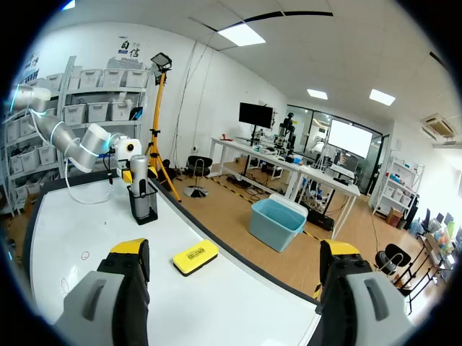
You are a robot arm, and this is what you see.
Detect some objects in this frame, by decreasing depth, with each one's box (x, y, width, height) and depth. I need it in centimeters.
1. black computer monitor: [239, 102, 34, 26]; 235.3 cm
2. white long desk: [209, 138, 91, 62]; 216.7 cm
3. yellow tripod: [145, 71, 36, 131]; 178.0 cm
4. white display screen: [328, 120, 44, 38]; 143.7 cm
5. light blue plastic bin: [249, 199, 57, 53]; 132.6 cm
6. white storage bin: [111, 102, 20, 19]; 130.7 cm
7. white storage bin: [126, 69, 22, 19]; 125.6 cm
8. white long desk: [291, 166, 69, 73]; 125.6 cm
9. yellow whiteboard eraser: [173, 239, 45, 37]; 27.8 cm

